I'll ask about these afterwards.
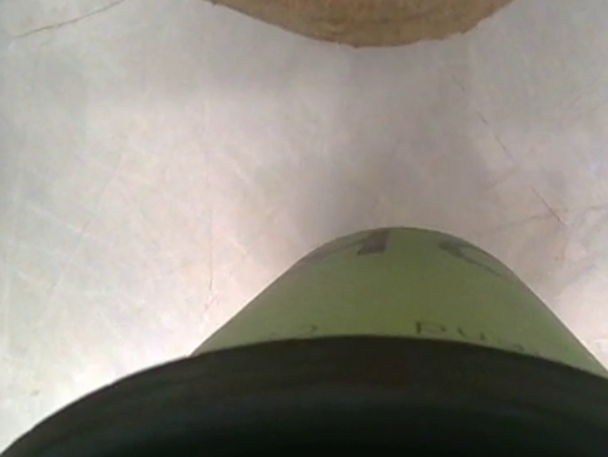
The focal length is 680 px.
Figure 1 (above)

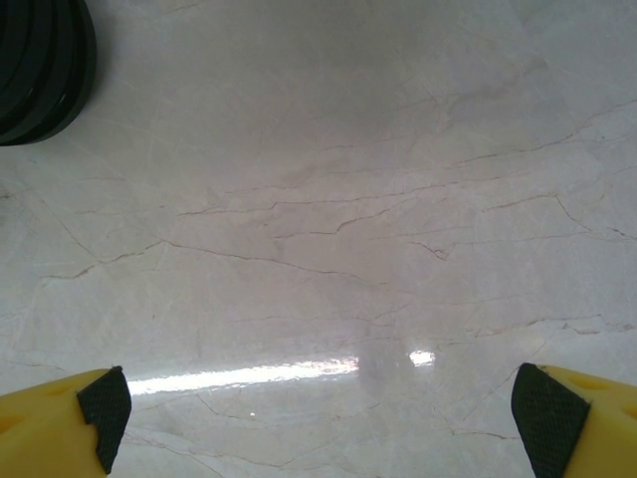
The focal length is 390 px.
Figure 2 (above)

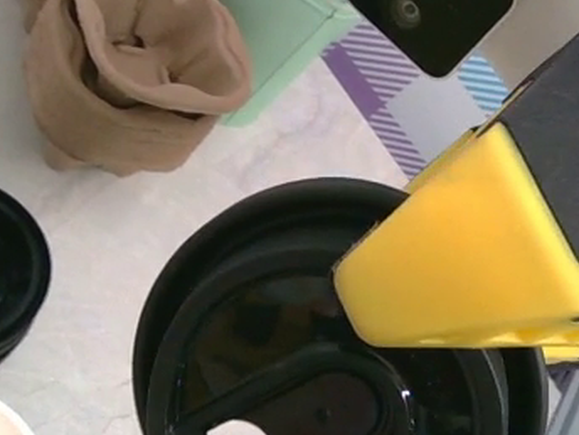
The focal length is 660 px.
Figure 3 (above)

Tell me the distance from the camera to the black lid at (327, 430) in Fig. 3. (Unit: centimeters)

roughly 13.2 cm

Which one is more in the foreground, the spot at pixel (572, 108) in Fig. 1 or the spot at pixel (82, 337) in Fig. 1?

the spot at pixel (572, 108) in Fig. 1

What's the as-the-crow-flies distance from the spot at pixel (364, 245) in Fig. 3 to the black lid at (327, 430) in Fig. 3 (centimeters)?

roughly 4.2 cm

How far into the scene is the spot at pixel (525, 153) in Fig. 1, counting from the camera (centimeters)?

roughly 15.9 cm

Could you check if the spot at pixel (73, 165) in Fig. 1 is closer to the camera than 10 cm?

no

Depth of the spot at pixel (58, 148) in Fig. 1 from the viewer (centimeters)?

roughly 17.6 cm

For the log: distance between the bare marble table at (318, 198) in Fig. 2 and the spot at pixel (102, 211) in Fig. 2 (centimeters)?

roughly 11.2 cm

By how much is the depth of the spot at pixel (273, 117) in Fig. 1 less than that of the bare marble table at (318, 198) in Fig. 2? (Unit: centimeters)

3.2 cm

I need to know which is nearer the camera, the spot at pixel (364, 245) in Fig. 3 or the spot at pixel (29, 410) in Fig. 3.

the spot at pixel (364, 245) in Fig. 3

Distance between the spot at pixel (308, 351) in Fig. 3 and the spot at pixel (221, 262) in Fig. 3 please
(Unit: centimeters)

roughly 2.6 cm

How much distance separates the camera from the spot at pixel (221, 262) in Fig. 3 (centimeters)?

roughly 13.7 cm

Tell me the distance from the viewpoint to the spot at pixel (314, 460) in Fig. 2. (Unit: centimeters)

roughly 22.0 cm

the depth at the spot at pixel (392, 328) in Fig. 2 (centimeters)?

roughly 20.8 cm

